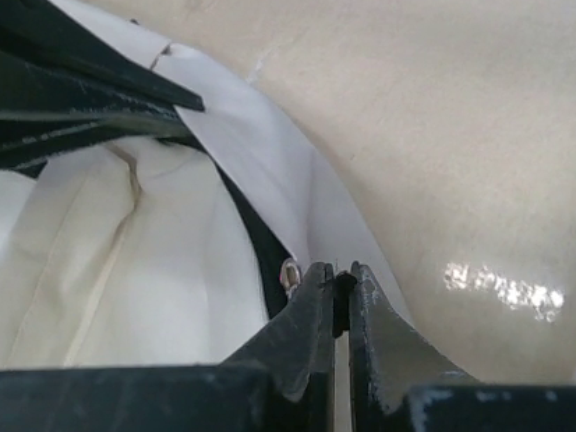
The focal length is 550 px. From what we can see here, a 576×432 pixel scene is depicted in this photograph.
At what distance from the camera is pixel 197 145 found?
0.258m

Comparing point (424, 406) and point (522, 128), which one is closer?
point (424, 406)

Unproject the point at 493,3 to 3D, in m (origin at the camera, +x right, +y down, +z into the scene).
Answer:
(0.103, -0.107, 0.265)

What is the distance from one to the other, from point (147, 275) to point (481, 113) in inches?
7.00

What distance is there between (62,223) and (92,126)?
81 mm

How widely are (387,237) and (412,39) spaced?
0.103 meters

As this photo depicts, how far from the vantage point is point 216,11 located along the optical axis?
1.031 ft

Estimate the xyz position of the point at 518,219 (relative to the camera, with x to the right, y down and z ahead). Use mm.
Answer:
(107, 2, 244)

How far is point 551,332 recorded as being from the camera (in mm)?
232

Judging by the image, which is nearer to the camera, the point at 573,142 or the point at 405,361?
the point at 405,361

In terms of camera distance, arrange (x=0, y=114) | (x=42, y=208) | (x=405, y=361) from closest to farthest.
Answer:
(x=405, y=361) → (x=0, y=114) → (x=42, y=208)

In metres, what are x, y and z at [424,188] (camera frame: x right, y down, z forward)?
(0.066, -0.013, 0.260)

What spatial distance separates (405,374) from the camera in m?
0.075

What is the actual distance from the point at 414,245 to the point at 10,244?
0.193 m

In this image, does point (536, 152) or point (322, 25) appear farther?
point (322, 25)

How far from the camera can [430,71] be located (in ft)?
0.884

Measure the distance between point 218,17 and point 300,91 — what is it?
69 mm

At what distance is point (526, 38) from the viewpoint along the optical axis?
0.842ft

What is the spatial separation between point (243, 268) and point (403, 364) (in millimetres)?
164

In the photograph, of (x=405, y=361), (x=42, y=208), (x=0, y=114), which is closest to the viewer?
(x=405, y=361)

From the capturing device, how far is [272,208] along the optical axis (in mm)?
189

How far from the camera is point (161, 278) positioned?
26.4cm

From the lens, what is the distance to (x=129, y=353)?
265 mm
